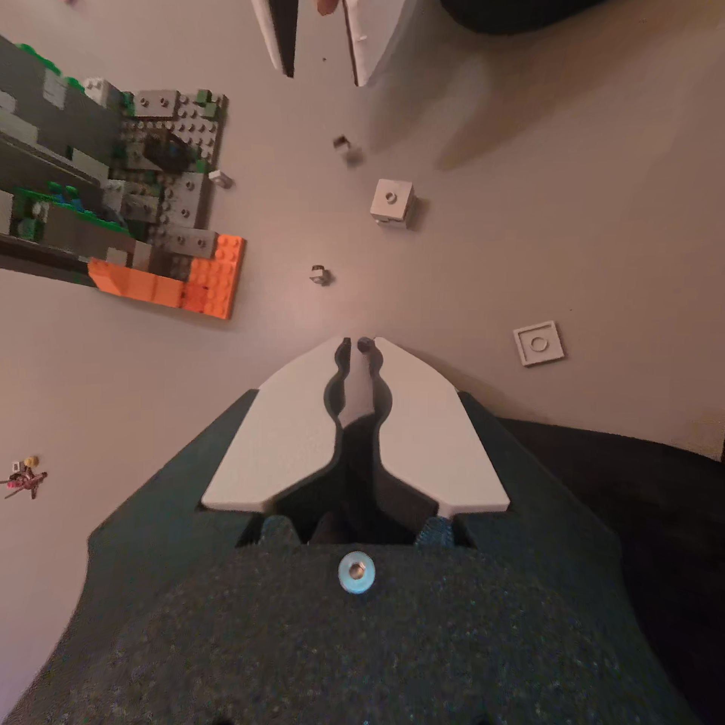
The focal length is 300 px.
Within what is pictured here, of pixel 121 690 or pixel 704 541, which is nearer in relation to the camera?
pixel 121 690

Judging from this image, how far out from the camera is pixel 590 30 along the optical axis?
127 mm

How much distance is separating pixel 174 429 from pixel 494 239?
213 mm

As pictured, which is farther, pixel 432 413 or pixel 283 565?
pixel 432 413

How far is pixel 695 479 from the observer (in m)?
0.10

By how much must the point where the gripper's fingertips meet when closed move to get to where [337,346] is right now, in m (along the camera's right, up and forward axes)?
(-0.008, -0.003, -0.027)

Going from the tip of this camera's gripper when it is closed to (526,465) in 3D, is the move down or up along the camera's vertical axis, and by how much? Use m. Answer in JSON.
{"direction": "down", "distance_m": 0.034}

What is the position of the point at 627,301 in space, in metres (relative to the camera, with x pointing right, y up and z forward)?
(0.107, 0.025, 0.123)

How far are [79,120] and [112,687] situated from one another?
0.27 m

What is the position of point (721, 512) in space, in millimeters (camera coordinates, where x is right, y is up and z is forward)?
(118, -49, 100)

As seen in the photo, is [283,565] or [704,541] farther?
[704,541]

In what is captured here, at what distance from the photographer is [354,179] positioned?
0.16m

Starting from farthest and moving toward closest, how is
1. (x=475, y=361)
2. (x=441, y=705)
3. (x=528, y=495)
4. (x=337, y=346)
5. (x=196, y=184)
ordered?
(x=196, y=184), (x=475, y=361), (x=337, y=346), (x=528, y=495), (x=441, y=705)

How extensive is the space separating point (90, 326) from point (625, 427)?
320mm

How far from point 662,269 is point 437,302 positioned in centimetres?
8.7

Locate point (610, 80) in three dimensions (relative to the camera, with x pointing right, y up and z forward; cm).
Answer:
(10.2, 11.5, 12.5)

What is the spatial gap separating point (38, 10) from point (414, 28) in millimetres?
306

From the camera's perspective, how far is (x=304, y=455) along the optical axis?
0.240ft

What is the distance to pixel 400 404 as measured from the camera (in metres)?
0.09

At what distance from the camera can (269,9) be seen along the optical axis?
0.10 m

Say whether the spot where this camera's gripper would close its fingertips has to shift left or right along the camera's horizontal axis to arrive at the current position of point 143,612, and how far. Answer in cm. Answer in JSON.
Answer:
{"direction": "left", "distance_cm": 3.0}

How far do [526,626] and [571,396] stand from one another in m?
0.11

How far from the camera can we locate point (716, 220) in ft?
0.38

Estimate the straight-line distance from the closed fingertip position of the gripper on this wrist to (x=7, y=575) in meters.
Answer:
0.35

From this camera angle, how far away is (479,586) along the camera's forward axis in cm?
4.8

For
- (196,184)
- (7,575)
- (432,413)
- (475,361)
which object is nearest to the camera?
(432,413)

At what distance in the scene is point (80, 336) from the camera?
0.22m
